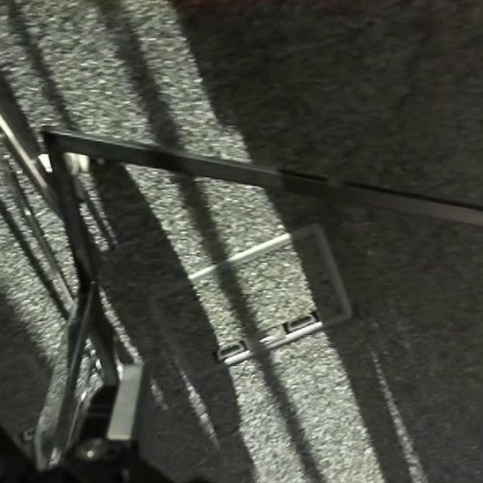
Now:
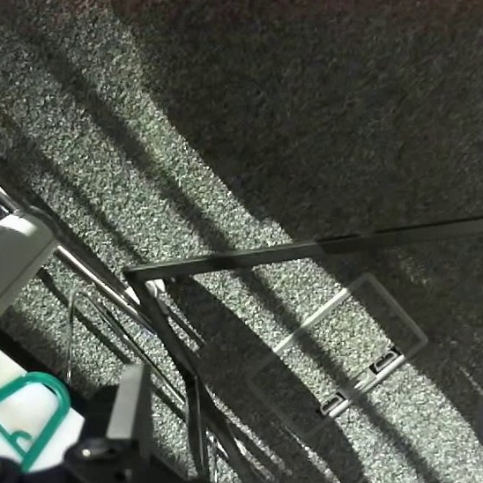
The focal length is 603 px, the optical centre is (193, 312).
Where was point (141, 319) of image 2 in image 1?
[49, 196]
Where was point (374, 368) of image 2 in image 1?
[287, 327]
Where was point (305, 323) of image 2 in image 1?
[233, 257]
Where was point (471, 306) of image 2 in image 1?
[408, 294]
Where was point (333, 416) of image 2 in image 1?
[229, 363]
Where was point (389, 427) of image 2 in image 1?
[280, 389]
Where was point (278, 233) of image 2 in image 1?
[238, 147]
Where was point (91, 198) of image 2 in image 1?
[29, 26]
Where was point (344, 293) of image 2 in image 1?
[285, 238]
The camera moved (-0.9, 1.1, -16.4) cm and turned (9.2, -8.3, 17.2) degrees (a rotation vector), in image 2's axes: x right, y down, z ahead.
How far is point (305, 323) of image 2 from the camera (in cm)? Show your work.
In image 1: (233, 257)
Lens distortion: small
Corrected for the turn = (233, 257) rotated by (-9.2, 8.3, -17.2) degrees = (317, 330)
Disparity in x = 317 - 305 = 12 px
Pixels from centre = 317 - 193 = 124 px
Depth = (focal length * move right - pixels from centre * move ahead) / disparity = (603 * (-0.9) - 124 * (-16.4)) / 12 = (-542.7 - (-2033.6)) / 12 = 1490.9 / 12 = 124.2 cm
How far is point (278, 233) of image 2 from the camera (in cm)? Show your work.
In image 1: (238, 147)
Lens distortion: small
Corrected for the turn = (238, 147) rotated by (-9.2, 8.3, -17.2) degrees = (287, 226)
Disparity in x = 287 - 278 = 9 px, too small to triangulate
Depth ≈ 116.9 cm
